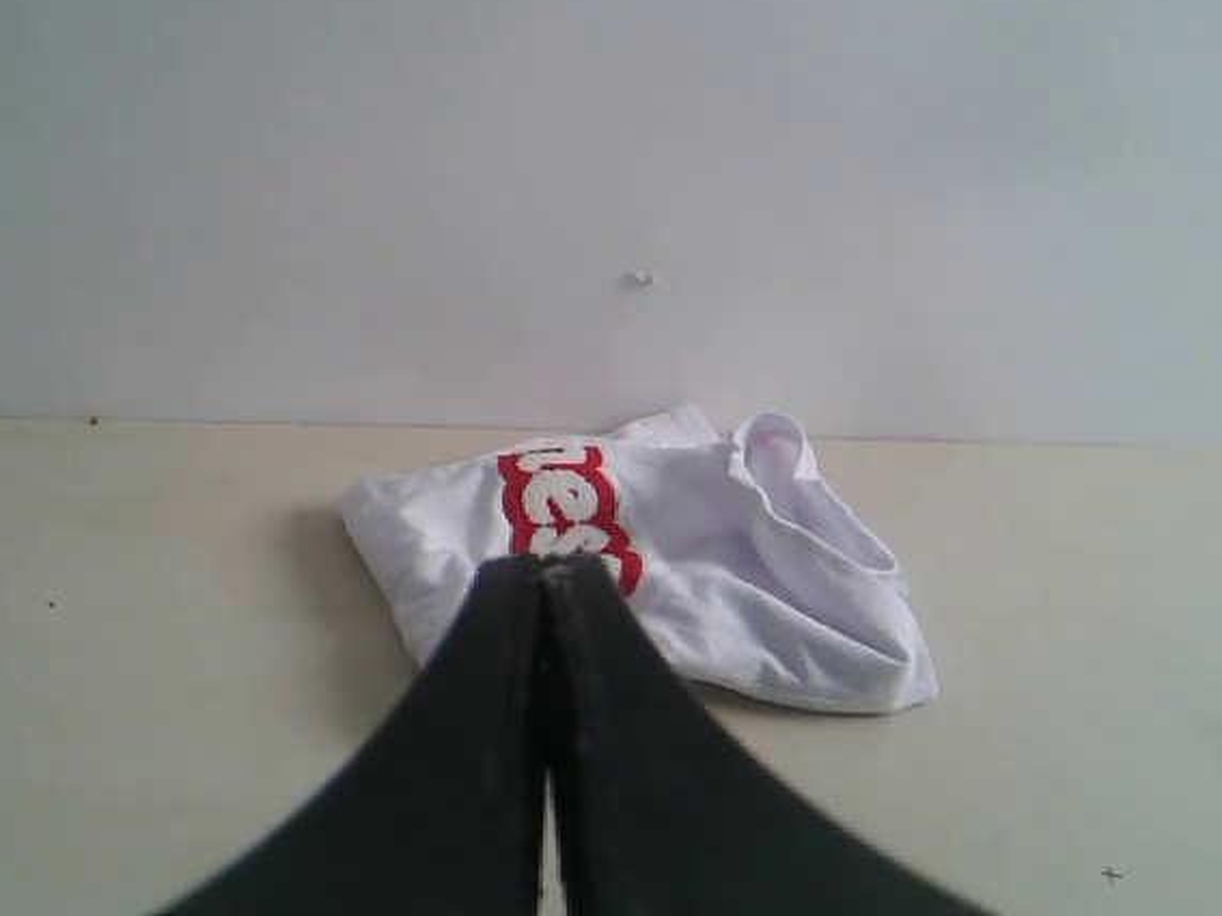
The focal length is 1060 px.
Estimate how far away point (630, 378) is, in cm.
78.0
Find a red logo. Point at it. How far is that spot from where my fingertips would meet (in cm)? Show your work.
Where the fingertips would meet: at (542, 633), depth: about 12.0 cm
Red logo: at (559, 490), depth: about 64.3 cm
Ahead = object depth - fingertip depth = 64.3 - 12.0 = 52.3 cm
Right of the fingertips: about 1.7 cm
Down from the fingertips: about 5.3 cm
Distance = sqrt(ahead^2 + right^2 + down^2) = sqrt(52.3^2 + 1.7^2 + 5.3^2) = 52.6 cm
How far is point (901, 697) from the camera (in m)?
0.55
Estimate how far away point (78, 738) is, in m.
0.51
